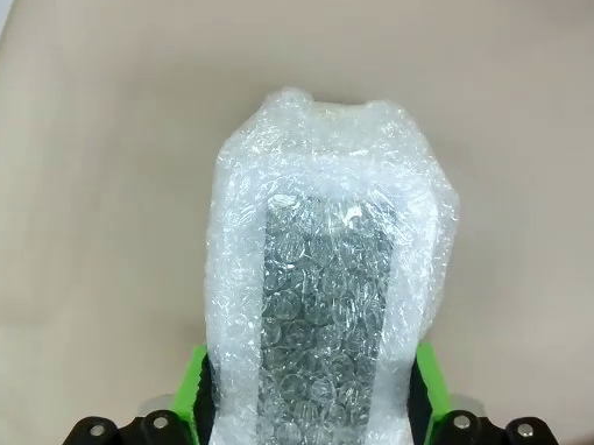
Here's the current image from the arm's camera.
Taking pixel x=228, y=348 as the closer one, how much farther is pixel x=541, y=255 in inches? Just the number.
2.0
Report the depth value at the bubble-wrapped clock at pixel x=323, y=299. [inches] Just the number.
4.7
Depth estimate for pixel x=384, y=283, please. [inches] Just the number.
4.6
Which one is more in the foreground, pixel x=312, y=429 or pixel x=591, y=306?
pixel x=312, y=429
In this picture, how far from the camera is pixel x=87, y=248 in inches? Just the number.
7.3
